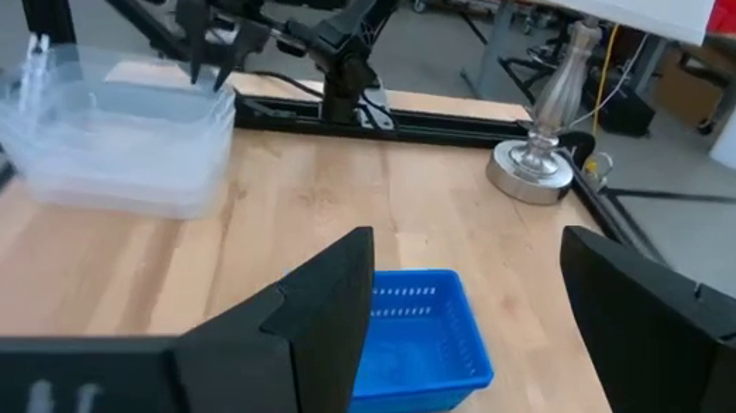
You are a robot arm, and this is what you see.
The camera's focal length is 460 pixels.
Teleop check: in the wrist view, should I jog up or down to line up with the blue basket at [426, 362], and how far (metres)? Tell me briefly.
It's 0.244m down.
Left/right offset of the blue basket with respect to the end effector (metres)? Tell me briefly.
Best guess: 0.008m to the left.
What forward distance along the approach axis separates the fingertips from the blue basket (metres)? Tell me briefly.
0.216m along the approach axis.
